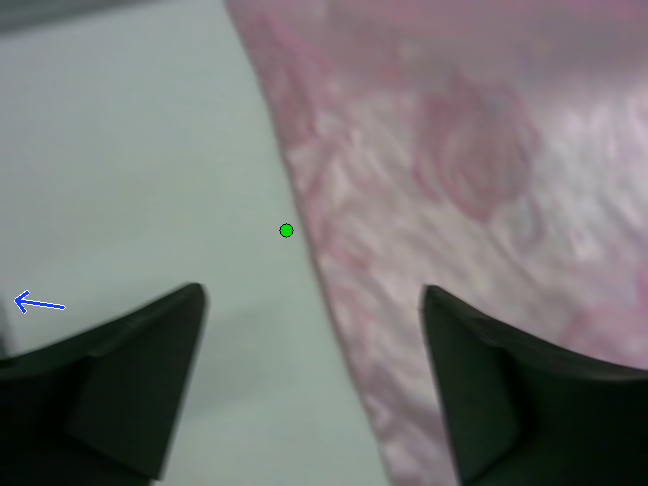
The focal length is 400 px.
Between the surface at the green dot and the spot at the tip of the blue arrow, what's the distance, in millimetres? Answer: 246 mm.
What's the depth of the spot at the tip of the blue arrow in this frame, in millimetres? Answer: 346 mm.
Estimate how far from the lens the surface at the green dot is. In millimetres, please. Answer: 358 mm.
